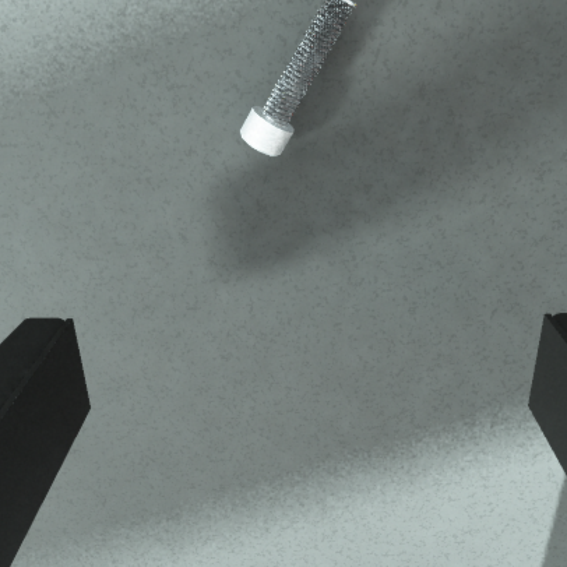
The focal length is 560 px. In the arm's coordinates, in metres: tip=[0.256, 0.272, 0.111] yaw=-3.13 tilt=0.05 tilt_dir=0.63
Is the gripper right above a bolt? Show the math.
Bolt: at (309, 57)
Where the gripper would land: (309, 307)
Offset right in the image: about 0.001 m
Offset up in the image: about 0.058 m
Image right, in the arm's axes = (cos(yaw), sin(yaw)) = (cos(-3.13), sin(-3.13)) = (-1.000, -0.012)
Image up, in the arm's axes = (-sin(yaw), cos(yaw)) = (0.012, -1.000)
Move = offset right * image right + offset up * image up = 0.001 * (-1.000, -0.012) + 0.058 * (0.012, -1.000) = (0.000, -0.058) m
Goal = tip + move = (0.256, 0.272) + (0.000, -0.058) = (0.256, 0.214) m
Distance to move = sqrt(0.000^2 + (-0.058)^2) = 0.058 m
Lined up (within 0.02 m)? 0.058 >= 0.02, so no
